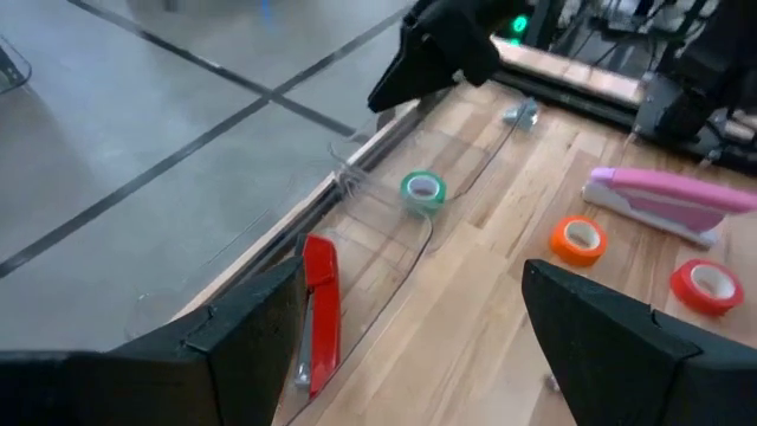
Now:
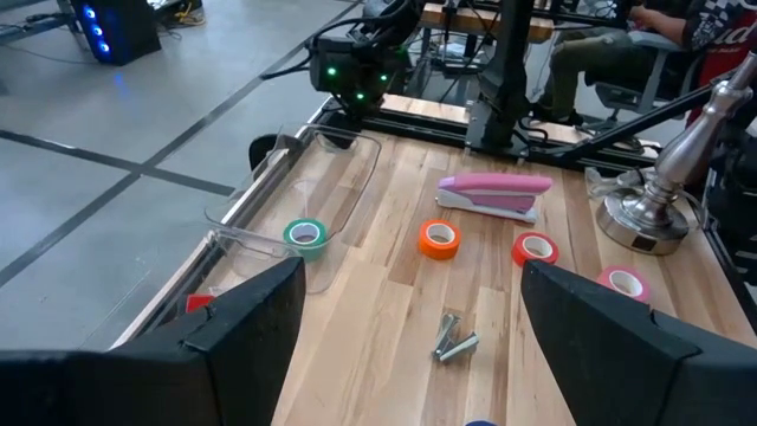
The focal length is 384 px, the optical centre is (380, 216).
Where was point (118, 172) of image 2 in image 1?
[251, 95]
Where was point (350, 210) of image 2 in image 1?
[477, 182]
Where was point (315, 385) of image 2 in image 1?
[406, 371]
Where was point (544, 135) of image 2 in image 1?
[753, 136]
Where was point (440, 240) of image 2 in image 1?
[579, 243]
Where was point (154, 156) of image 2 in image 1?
[283, 84]
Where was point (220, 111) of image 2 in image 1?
[350, 48]
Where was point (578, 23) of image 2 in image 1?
out of view
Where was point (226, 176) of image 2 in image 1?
[347, 116]
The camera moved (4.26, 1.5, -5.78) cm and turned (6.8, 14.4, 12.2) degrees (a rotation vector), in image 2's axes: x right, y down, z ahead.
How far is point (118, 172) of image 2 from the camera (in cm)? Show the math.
Same point in image 1: (251, 95)
Lens distortion: small
Without the rotation = (251, 95) rotated by (-6.8, -14.4, -12.2) degrees = (116, 174)
Parallax in x = 116 − 118 = -2 px, too small to triangulate
Depth by eye ≈ 207.3 cm
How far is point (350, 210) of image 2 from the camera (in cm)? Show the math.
Same point in image 1: (477, 182)
Lens distortion: small
Without the rotation = (477, 182) rotated by (-6.8, -14.4, -12.2) degrees = (375, 219)
Parallax in x = 375 − 350 = 25 px
Pixels from centre = 375 − 380 = -5 px
Depth = (focal length × move right − pixels from centre × move ahead) ÷ parallax = (384 × 4.26 − (-5) × (-5.78)) ÷ 25 = (1635.84 − 28.9) ÷ 25 = 1606.94 ÷ 25 = 64.3 cm
